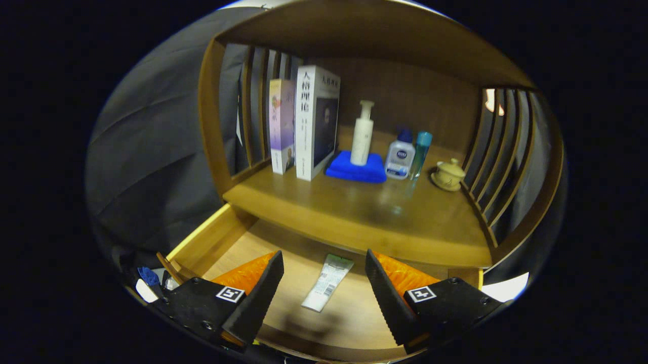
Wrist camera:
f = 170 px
Input: please estimate depth for the teal bottle located at (420, 152)
In mm, please.
Output: 332
Input: Estimate the distance between the camera and the wooden drawer located at (203, 242). In mm, please.
Output: 225
Input: How far into the scene is the countertop located at (354, 212), counting from the camera in mm?
Output: 270
